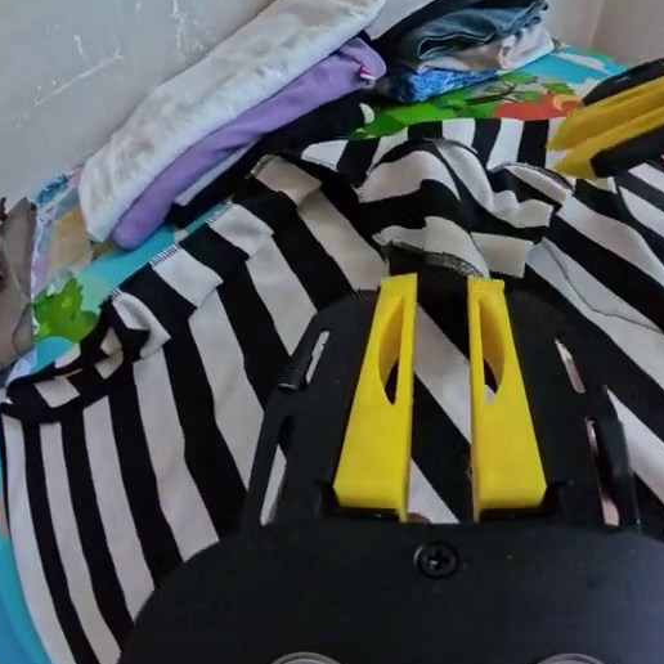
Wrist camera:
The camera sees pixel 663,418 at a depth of 21 centimetres.
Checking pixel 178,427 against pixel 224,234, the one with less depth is pixel 178,427.
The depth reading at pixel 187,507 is 31 centimetres.
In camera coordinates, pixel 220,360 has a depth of 38 centimetres.
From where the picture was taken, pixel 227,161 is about 49 centimetres away.
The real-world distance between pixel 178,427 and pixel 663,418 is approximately 45 centimetres.
